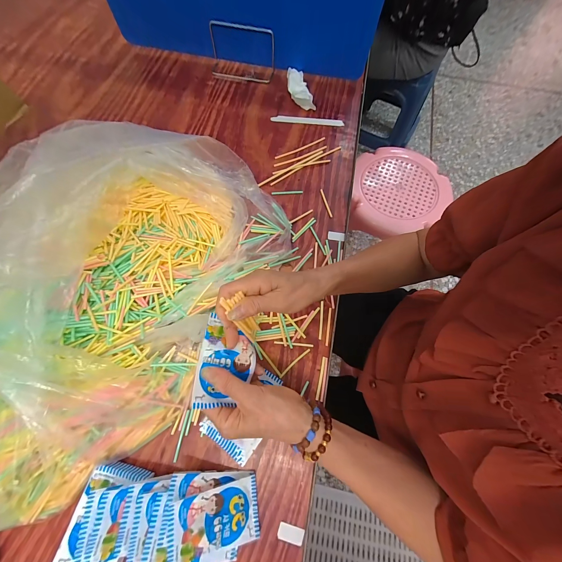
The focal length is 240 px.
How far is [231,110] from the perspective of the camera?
0.553m

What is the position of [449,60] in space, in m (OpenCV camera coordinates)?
(1.075, -1.412, 1.525)

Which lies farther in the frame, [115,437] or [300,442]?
[115,437]

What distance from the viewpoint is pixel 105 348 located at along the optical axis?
0.356 meters

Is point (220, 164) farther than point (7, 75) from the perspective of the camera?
No

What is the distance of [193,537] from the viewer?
0.270 meters

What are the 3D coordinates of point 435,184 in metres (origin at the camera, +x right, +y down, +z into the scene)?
(0.472, -0.294, 0.727)

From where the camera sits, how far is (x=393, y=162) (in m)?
0.757

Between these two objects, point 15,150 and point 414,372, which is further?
point 15,150

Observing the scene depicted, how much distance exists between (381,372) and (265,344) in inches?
7.66

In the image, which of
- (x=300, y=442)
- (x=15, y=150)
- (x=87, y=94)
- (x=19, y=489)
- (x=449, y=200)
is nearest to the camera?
(x=300, y=442)

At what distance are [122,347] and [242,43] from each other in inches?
28.54

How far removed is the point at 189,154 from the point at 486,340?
47.6cm

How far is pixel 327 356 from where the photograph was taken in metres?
0.375

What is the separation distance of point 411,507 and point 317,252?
0.347 metres

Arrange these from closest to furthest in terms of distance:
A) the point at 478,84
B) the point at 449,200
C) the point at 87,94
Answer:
the point at 87,94
the point at 449,200
the point at 478,84

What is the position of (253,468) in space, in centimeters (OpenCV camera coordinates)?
(-3.8, 25.7, 32.6)

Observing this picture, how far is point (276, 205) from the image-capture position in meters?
0.434

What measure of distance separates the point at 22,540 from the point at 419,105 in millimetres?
1665

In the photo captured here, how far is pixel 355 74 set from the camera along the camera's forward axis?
2.356ft

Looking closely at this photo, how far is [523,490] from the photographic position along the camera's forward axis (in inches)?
6.53

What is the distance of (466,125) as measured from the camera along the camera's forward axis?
4.519 feet

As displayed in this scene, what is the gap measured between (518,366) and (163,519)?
1.292 feet
